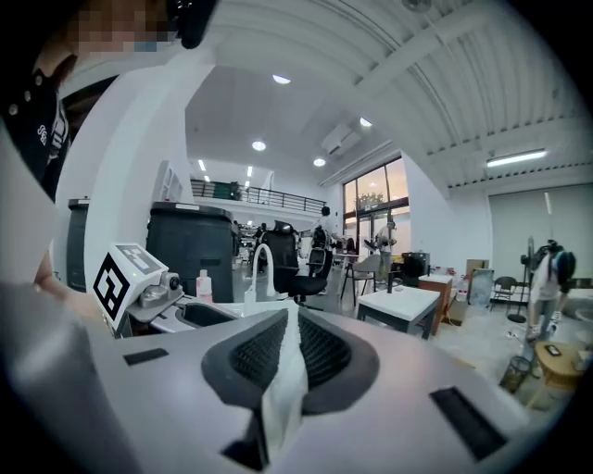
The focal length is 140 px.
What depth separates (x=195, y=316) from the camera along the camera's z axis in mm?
150

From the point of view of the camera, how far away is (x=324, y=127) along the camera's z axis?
4591mm

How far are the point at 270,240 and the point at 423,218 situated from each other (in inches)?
174.28

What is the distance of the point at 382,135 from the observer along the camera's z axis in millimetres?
3938

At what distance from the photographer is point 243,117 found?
3.990 metres

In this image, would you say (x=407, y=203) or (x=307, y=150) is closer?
(x=407, y=203)

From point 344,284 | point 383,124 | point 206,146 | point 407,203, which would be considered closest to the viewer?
point 383,124

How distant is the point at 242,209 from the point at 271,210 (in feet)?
4.350

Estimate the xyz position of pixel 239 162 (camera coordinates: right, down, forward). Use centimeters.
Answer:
(-258.0, -365.8, 572.8)

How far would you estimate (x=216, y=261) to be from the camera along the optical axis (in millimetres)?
754

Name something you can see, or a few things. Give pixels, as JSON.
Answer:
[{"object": "towel", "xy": [283, 399]}]

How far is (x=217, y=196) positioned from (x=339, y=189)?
5885mm

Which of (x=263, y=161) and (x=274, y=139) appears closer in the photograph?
(x=274, y=139)

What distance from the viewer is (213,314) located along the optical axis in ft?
0.539

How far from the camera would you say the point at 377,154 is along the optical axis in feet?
14.709

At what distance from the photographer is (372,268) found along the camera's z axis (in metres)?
1.846

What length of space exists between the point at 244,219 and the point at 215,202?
1.463 metres

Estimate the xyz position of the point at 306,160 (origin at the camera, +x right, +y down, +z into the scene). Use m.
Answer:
(0.552, -4.091, 6.490)
